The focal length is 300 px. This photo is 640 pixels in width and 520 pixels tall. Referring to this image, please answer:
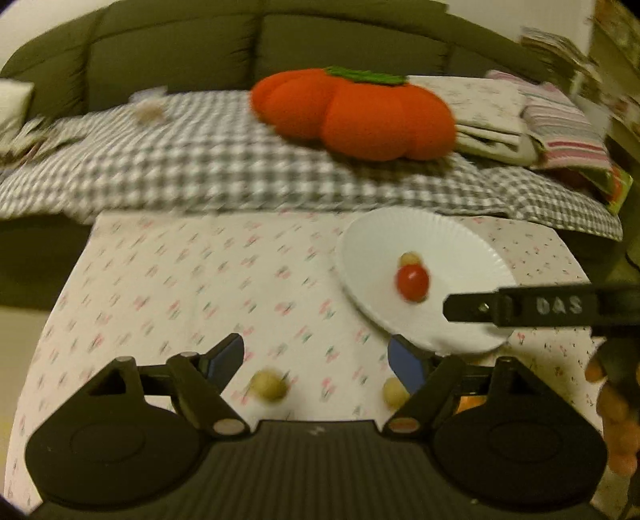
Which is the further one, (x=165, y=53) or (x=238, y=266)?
(x=165, y=53)

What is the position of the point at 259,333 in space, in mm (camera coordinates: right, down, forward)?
(-52, 59, 266)

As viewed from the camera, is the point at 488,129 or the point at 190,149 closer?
the point at 190,149

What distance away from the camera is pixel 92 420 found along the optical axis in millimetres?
48

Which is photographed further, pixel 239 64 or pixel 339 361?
pixel 239 64

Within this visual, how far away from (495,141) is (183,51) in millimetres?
855

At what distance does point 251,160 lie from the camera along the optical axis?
38.7 centimetres

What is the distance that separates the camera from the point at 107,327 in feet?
0.789

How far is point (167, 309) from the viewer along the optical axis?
269mm

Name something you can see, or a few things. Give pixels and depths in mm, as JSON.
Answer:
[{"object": "tomato", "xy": [412, 282], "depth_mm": 294}, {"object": "orange pumpkin-shaped cushion", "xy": [356, 112], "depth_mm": 356}, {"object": "dark green sofa", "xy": [240, 48], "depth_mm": 659}, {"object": "pale yellow round fruit", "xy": [268, 385], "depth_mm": 212}, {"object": "grey checked blanket", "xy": [200, 168], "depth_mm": 370}, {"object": "cherry-print cloth", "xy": [180, 280], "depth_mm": 298}]

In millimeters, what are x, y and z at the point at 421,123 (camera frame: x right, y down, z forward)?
(153, -213, 380)

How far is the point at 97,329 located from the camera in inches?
9.30

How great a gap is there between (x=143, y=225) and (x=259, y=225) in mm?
161

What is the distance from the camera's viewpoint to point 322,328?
0.274m

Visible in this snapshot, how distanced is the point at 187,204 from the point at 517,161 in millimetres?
675

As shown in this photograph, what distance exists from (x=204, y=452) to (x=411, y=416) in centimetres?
4.9

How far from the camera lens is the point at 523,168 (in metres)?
0.548

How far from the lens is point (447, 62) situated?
0.715m
